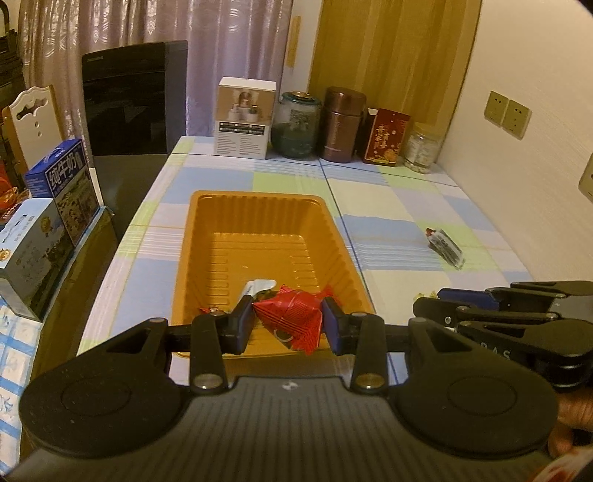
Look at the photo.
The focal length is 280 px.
the camera and the white box at <245, 119> less than 44 cm apart? Format: JSON

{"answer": false}

What is the Euclidean distance between the brown canister at <343, 124> and the red snack packet at <293, 315>? [centimeters] Format: JSON

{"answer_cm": 63.2}

Estimate the camera's range to the brown canister at <343, 124>. [centimeters] Format: JSON

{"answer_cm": 66.6}

